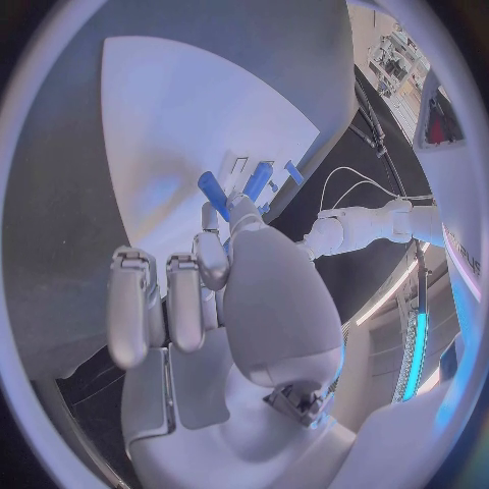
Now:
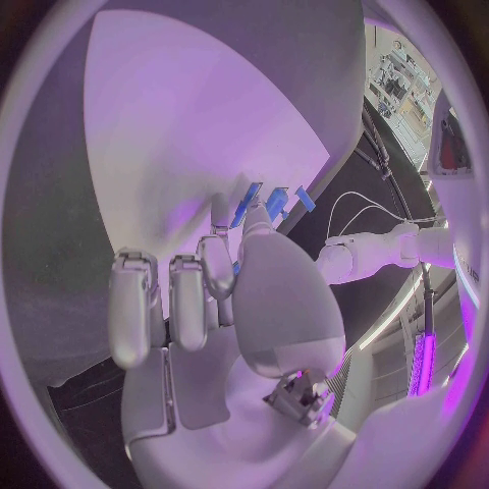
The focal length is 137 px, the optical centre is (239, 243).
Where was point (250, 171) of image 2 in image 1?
[235, 148]
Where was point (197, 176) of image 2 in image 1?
[188, 156]
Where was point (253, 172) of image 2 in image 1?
[238, 149]
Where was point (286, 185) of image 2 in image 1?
[272, 159]
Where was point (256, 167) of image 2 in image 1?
[241, 145]
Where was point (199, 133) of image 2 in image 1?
[187, 121]
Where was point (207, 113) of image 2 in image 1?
[193, 104]
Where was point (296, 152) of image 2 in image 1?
[281, 129]
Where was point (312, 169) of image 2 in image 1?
[300, 145]
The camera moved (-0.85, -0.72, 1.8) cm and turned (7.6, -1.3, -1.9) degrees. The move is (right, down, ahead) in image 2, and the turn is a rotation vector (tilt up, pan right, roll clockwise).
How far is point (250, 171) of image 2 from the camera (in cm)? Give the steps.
Same point in image 1: (235, 148)
Lens distortion: too large to triangulate
Estimated depth ≈ 12.3 cm
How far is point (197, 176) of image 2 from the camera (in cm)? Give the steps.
Same point in image 1: (188, 156)
Lens distortion: too large to triangulate
Estimated depth ≈ 8.9 cm
